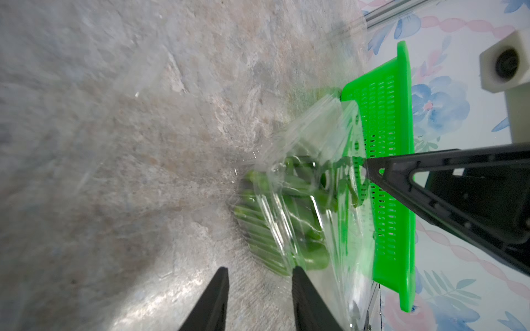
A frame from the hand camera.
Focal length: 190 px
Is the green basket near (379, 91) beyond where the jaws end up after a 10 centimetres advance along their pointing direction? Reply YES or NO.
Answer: YES
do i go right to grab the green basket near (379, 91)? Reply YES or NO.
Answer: YES
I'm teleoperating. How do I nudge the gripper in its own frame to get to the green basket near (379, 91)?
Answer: 17.8 centimetres right, then 6.0 centimetres up, then 23.3 centimetres forward
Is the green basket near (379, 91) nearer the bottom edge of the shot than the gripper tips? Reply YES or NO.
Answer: NO
